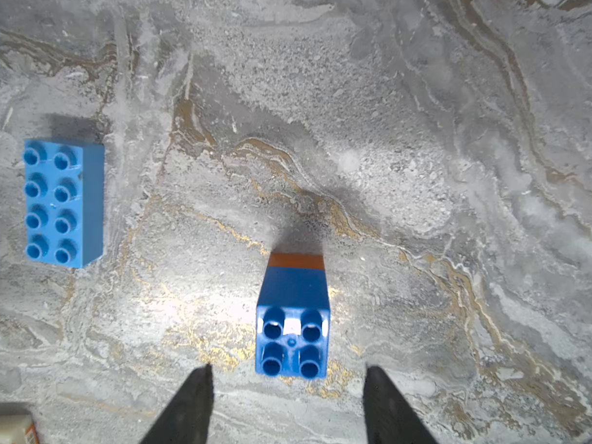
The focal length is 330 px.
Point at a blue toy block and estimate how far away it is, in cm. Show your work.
Pixel: (62, 165)
Edge pixels: (61, 265), (63, 140)
Apparent size = sqrt((63 - 61)^2 + (265 - 140)^2) = 125 px
Physical size: about 6.3 cm
Depth = focal length * physical size / apparent size = 330 * 6.3 / 125 = 16.6 cm
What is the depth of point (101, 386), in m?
0.217
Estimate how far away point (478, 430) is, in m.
0.211
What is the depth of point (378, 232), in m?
0.189
